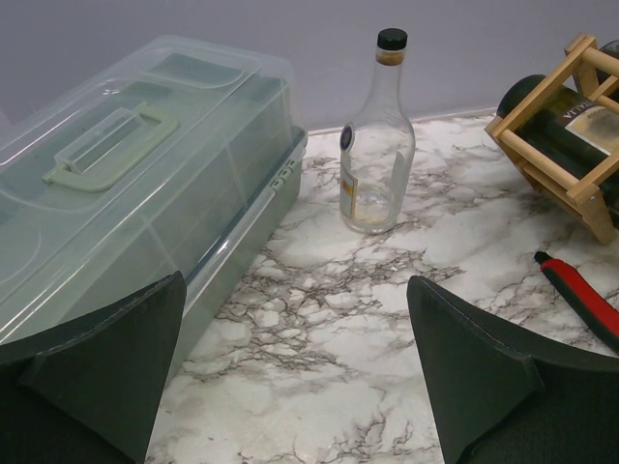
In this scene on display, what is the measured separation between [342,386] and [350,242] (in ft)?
0.65

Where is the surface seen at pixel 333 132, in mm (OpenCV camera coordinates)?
(37, -188, 687)

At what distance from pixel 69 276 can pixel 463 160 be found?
1.910 feet

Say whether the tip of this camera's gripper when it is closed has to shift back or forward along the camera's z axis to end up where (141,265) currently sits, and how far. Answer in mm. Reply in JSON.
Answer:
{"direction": "forward", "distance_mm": 153}

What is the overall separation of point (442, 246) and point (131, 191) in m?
0.39

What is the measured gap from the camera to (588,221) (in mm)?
408

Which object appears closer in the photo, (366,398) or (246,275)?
(366,398)

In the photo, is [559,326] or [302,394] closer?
[302,394]

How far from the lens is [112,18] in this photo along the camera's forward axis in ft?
1.65

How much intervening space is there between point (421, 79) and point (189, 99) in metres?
0.45

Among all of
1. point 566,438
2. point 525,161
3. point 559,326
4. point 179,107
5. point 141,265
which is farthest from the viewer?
point 525,161

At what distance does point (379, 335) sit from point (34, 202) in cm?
35.9

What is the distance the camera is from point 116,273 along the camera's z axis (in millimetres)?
282

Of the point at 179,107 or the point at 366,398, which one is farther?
the point at 366,398

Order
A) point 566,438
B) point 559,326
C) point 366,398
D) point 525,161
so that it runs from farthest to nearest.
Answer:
point 525,161 > point 559,326 > point 366,398 > point 566,438

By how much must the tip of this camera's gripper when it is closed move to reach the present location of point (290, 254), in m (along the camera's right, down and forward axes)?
(-0.023, 0.006, 0.367)

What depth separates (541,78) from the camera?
0.43 metres

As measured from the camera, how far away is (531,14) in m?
0.61

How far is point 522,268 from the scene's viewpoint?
19.36 inches

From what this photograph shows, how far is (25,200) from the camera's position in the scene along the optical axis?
0.29 m

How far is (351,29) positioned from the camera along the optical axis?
0.58 m

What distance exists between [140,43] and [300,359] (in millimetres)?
485

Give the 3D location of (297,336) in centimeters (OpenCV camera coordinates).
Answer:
(-1.8, 11.6, 44.1)

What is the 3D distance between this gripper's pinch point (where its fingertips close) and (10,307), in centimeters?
20.5

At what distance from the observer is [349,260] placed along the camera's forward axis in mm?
507

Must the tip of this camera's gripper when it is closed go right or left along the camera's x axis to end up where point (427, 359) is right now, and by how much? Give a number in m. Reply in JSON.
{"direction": "right", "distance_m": 0.045}

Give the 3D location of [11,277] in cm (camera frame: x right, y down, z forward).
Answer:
(-20.1, 2.8, 25.0)
